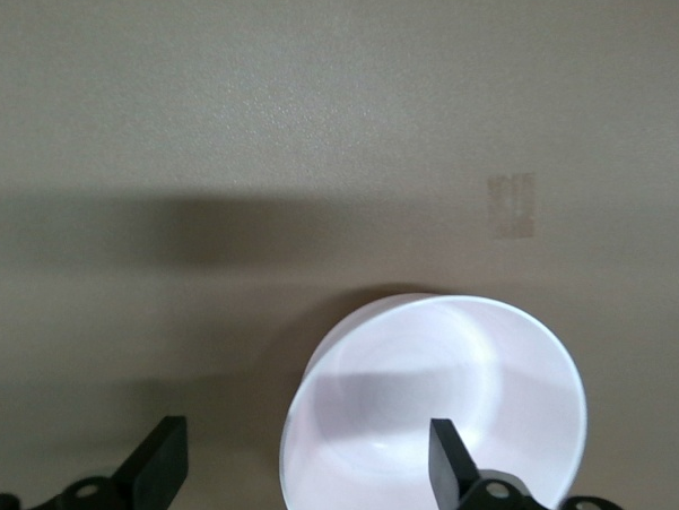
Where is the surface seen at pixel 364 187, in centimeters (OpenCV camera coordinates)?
(1.0, -2.8, 18.0)

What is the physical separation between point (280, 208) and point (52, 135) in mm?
86

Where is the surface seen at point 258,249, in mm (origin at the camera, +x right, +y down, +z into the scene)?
(-33, -2, 179)

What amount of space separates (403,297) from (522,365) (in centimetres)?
5.9

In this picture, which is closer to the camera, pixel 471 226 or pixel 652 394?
pixel 471 226

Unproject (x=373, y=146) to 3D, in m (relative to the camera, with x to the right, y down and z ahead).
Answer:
(0.014, -0.044, 0.177)

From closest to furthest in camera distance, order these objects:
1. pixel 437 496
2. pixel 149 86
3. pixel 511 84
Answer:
pixel 437 496
pixel 149 86
pixel 511 84

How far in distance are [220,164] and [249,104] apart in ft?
0.082

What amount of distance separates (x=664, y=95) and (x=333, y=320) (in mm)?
175

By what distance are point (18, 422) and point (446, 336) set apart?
0.184 meters

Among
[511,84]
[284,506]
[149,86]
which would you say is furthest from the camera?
[284,506]

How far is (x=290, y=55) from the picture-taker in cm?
16.5

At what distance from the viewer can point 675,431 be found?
0.769 ft

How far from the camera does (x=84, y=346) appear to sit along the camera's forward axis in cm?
17.4

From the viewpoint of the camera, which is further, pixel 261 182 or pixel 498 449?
pixel 498 449

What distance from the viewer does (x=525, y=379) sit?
187 millimetres

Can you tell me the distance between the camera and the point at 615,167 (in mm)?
196

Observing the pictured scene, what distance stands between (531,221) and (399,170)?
6.6 cm

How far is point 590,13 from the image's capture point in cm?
18.0

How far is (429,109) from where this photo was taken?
0.584 feet

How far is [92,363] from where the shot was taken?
0.175 metres

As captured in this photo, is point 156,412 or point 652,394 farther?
point 652,394

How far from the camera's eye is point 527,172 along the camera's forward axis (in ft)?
0.624
